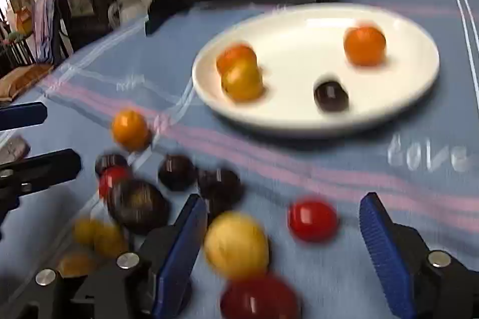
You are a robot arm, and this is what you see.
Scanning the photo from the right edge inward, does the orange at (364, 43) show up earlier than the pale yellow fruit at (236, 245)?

Yes.

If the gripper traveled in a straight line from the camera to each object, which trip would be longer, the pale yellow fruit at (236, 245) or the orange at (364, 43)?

The orange.

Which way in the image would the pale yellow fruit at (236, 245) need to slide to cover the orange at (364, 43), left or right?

Right.

